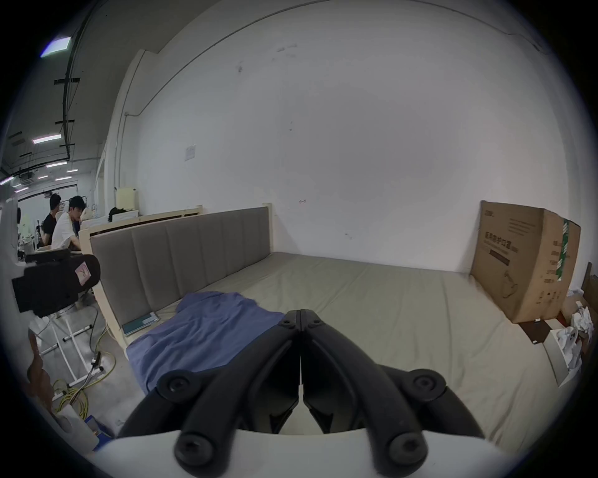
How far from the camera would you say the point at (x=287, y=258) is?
122.3 centimetres
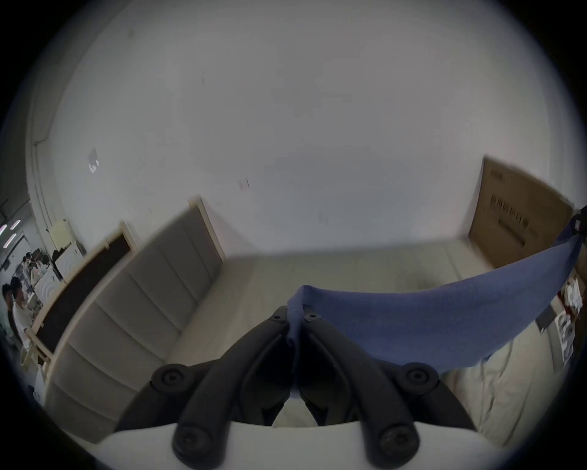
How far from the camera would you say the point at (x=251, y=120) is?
59.4 centimetres
